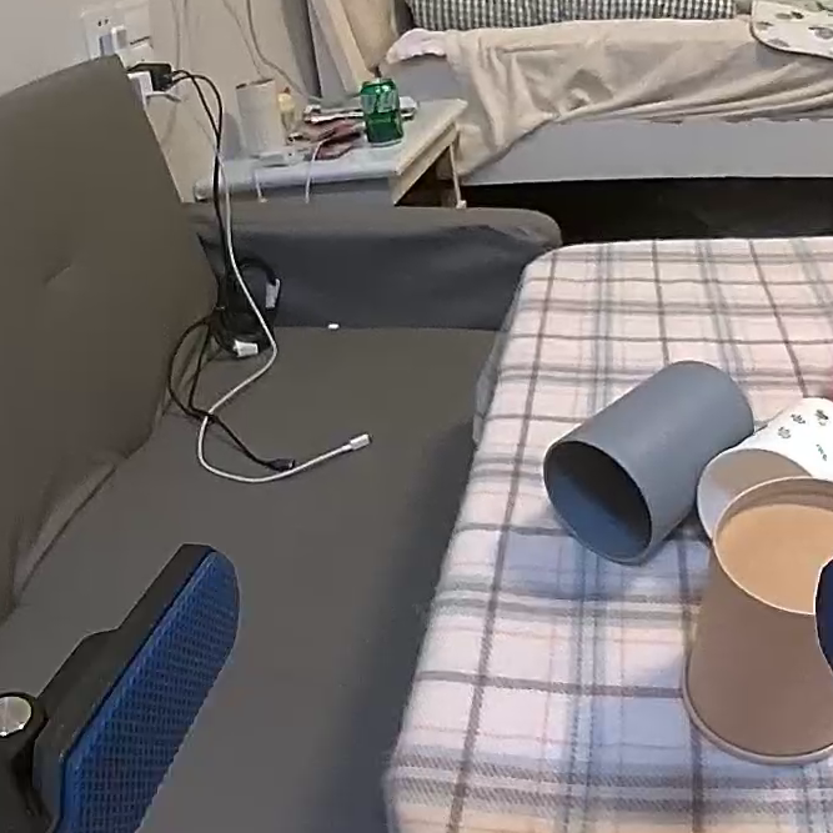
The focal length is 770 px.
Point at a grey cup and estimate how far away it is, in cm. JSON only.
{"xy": [641, 457], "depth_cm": 35.3}
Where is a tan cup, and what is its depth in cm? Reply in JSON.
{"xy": [772, 651], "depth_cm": 24.2}
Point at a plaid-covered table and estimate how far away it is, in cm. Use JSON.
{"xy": [653, 751], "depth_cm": 27.8}
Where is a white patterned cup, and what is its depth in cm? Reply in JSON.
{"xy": [784, 451], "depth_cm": 33.4}
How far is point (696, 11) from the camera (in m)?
1.684
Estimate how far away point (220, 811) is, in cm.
45.1
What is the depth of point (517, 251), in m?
1.005
